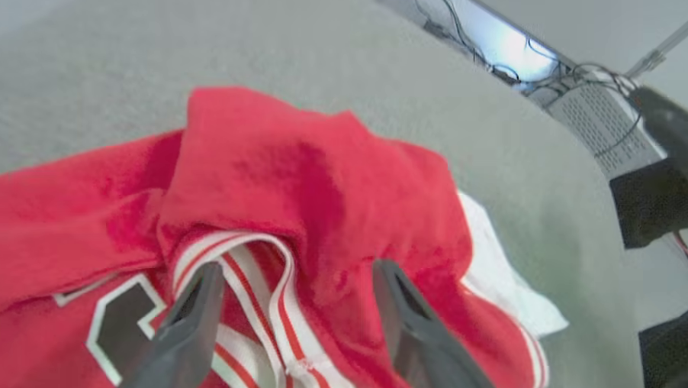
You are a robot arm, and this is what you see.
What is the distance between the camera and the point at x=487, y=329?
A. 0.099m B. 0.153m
B
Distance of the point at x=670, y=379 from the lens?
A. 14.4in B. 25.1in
B
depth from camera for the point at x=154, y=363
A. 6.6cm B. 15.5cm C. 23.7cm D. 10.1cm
A
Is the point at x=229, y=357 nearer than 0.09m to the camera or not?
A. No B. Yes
A
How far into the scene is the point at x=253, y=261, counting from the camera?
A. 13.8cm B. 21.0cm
A
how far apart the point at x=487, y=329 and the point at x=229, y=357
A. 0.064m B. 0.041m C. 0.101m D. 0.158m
C
